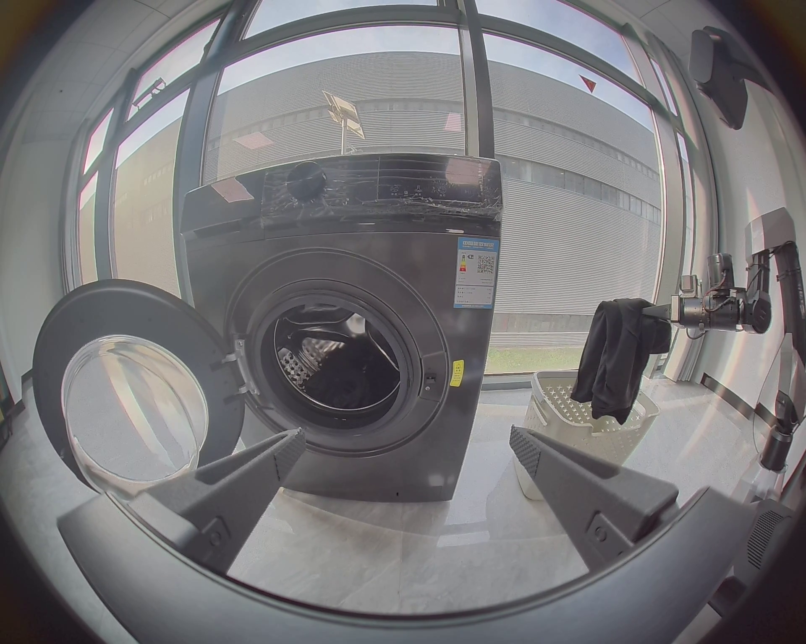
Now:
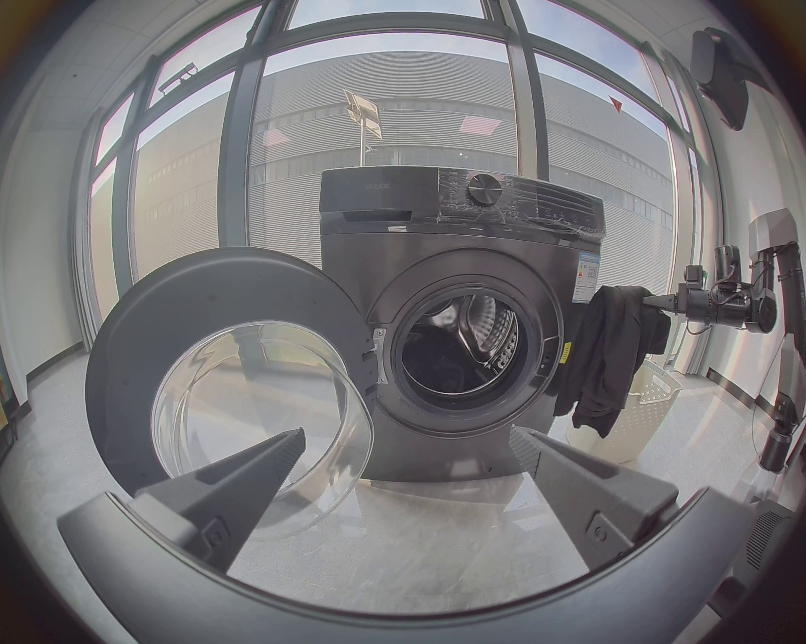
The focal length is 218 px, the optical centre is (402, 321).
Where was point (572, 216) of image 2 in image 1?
[436, 189]
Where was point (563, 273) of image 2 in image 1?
[434, 268]
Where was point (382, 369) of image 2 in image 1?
[250, 379]
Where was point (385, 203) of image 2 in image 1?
[221, 217]
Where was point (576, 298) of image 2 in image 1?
[460, 302]
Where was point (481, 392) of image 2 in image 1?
[374, 409]
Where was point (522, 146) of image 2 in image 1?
[468, 132]
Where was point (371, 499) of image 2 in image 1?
[278, 506]
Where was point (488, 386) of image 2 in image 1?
[381, 404]
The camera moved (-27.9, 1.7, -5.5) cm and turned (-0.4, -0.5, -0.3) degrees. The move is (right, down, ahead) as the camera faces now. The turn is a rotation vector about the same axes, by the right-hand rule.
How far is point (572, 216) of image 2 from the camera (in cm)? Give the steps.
In image 1: (436, 189)
Lens distortion: too large to triangulate
Depth by eye ≈ 33.5 cm
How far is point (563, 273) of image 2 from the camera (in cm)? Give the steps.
In image 1: (434, 268)
Lens distortion: too large to triangulate
Depth by eye ≈ 37.8 cm
